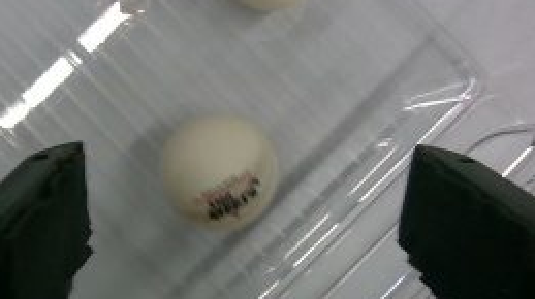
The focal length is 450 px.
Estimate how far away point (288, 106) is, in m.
0.179
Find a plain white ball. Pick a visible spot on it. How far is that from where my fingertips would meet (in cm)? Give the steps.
Where the fingertips would meet: at (242, 186), depth ≈ 11.4 cm
Plain white ball: at (217, 163), depth ≈ 15.1 cm
Ahead = object depth - fingertip depth = 15.1 - 11.4 = 3.7 cm
Right of the fingertips ≈ -0.5 cm
Down from the fingertips ≈ -0.5 cm
Total distance = sqrt(ahead^2 + right^2 + down^2) = sqrt(3.7^2 + (-0.5)^2 + (-0.5)^2) = 3.8 cm
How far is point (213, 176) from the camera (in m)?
0.150
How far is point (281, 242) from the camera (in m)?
0.180
